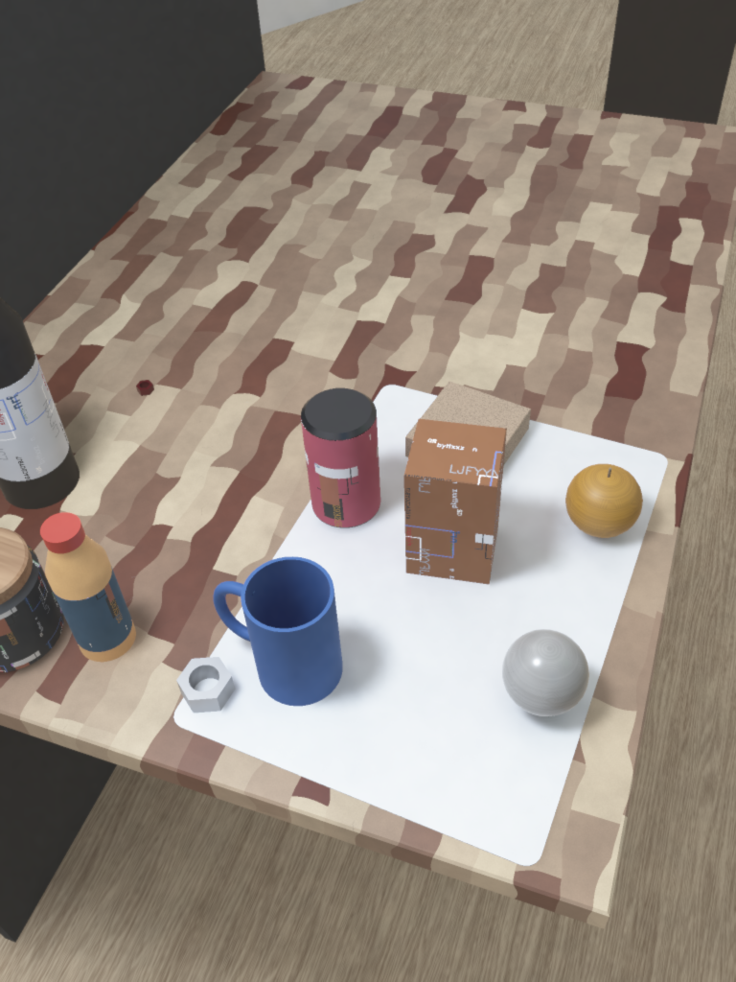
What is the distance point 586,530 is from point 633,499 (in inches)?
1.99

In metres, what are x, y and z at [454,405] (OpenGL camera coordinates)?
(0.087, 0.086, -0.963)

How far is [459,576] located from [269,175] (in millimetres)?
758

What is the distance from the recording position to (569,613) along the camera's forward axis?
0.820m

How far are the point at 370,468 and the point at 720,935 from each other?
1.023 meters

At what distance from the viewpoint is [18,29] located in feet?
3.363

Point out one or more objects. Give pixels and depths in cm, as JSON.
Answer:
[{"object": "bottle", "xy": [86, 589], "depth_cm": 73.8}, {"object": "ball", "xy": [545, 672], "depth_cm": 71.1}]

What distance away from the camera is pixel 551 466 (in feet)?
3.081

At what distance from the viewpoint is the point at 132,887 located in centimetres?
150.0

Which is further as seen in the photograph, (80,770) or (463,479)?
(80,770)

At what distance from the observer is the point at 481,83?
3349 millimetres

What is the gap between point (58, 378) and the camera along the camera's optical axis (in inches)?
41.92

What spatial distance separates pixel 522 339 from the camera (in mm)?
1077

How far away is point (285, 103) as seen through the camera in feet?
4.915

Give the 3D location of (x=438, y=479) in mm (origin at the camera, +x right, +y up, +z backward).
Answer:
(56, 9, -759)

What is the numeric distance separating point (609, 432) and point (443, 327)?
24.1 centimetres

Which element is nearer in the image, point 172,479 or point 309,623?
point 309,623

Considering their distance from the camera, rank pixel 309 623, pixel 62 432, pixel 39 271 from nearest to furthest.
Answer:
pixel 309 623 < pixel 62 432 < pixel 39 271
